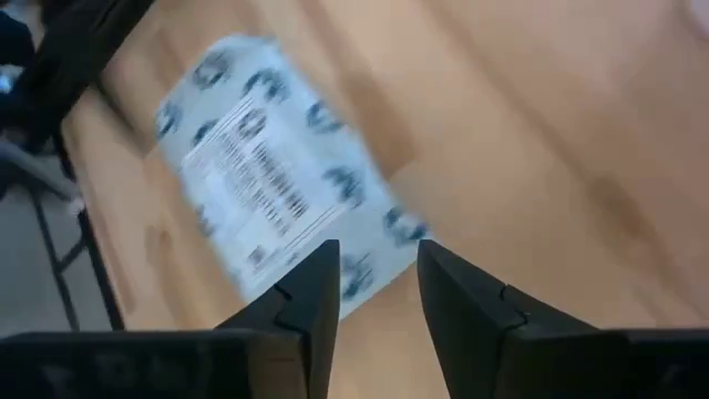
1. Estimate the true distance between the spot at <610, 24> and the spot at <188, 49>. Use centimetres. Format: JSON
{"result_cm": 30.9}
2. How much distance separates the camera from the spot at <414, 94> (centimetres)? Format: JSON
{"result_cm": 22.2}
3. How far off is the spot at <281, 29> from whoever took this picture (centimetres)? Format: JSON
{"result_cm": 27.1}
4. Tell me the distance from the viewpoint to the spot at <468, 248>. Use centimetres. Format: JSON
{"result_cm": 20.1}
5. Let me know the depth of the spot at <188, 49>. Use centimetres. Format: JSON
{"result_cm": 31.3}
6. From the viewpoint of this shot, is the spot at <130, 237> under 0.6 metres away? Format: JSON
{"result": true}
